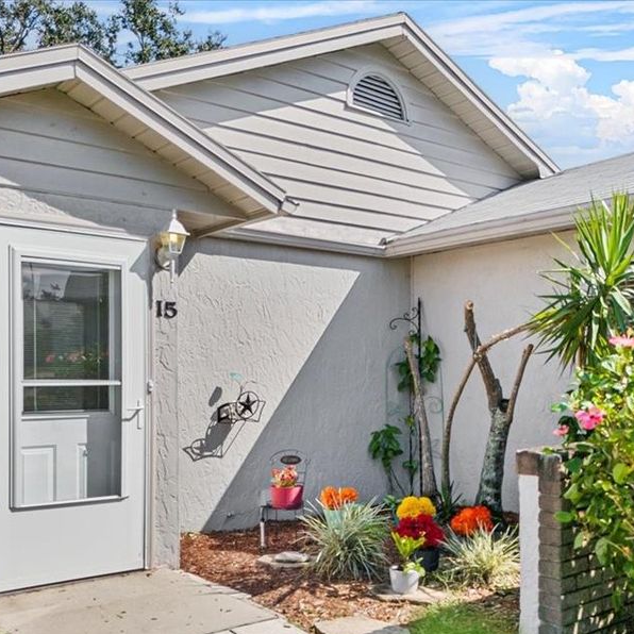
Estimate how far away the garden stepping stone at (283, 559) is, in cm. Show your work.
Opposite edges: (257, 560), (309, 559)
Actual size ≈ 40.8 cm
Apparent size = √((309 - 257)² + (560 - 559)²) = 52 px
Focal length ≈ 770 px
Depth = focal length · actual size / apparent size = 770 · 40.8 / 52 = 604.2 cm
